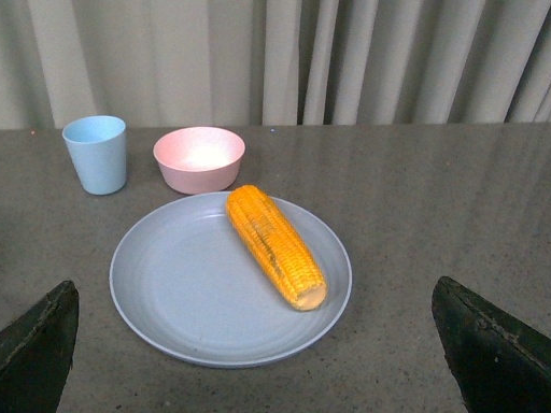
Reading the image from its left edge, does the corn come later than the cup? -> yes
If a printed copy of the photo were rotated by 180 degrees once, where would the cup be, left or right? -> right
If this photo were flipped upside down, would the corn appear above the cup? -> yes
Scanning this photo from top to bottom, which do you reach first, the cup or the corn? -> the cup
A hand reaching in from which edge of the photo is more likely to knock the plate located at [191, 290], left or right? -> left
